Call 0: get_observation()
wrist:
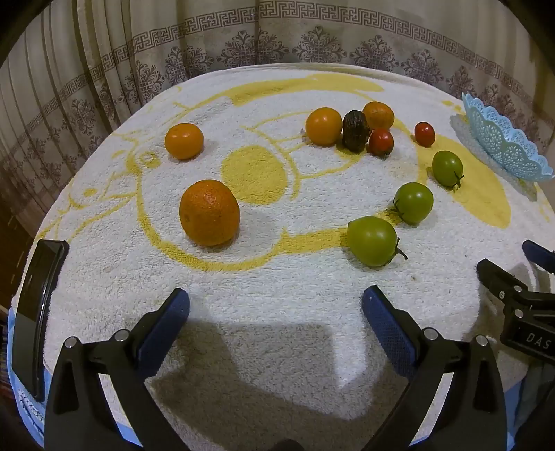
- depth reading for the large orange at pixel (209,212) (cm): 10.6
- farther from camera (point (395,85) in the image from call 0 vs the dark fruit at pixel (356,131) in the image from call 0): point (395,85) in the image from call 0
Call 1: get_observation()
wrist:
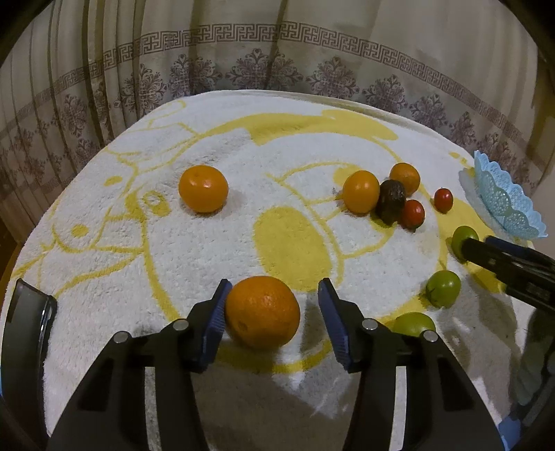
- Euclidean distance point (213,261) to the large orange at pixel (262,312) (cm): 6.3
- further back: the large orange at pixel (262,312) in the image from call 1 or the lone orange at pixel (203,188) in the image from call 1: lone orange
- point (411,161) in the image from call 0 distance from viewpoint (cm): 17.5
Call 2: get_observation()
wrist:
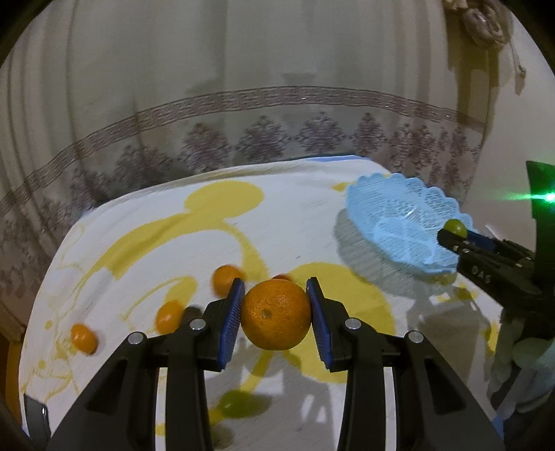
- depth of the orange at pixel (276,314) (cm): 8.9
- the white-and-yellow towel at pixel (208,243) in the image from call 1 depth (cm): 14.5
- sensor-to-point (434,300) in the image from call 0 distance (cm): 9.8
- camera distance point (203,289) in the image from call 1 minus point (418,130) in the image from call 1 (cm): -25.0
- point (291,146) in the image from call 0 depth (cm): 19.0
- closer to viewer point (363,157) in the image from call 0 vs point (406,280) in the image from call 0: point (406,280) in the image from call 0
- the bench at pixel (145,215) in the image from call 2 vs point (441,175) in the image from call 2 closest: bench at pixel (145,215) in the image from call 2
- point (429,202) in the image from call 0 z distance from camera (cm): 11.5
